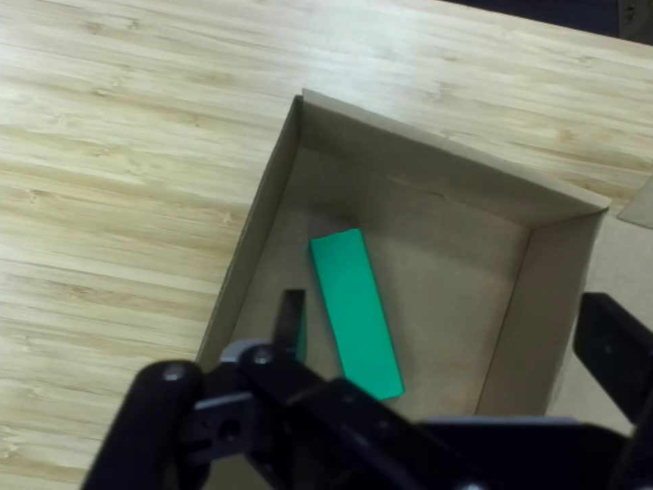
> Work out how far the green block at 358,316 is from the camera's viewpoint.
Roughly 25.8 centimeters
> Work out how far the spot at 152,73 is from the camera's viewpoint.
Roughly 28.0 centimeters
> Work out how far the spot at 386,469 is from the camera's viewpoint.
Roughly 7.5 centimeters
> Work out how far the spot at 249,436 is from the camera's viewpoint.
Roughly 11.7 centimeters
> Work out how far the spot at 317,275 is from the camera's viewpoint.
Roughly 26.0 centimeters
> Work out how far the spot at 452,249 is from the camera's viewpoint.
Roughly 27.9 centimeters
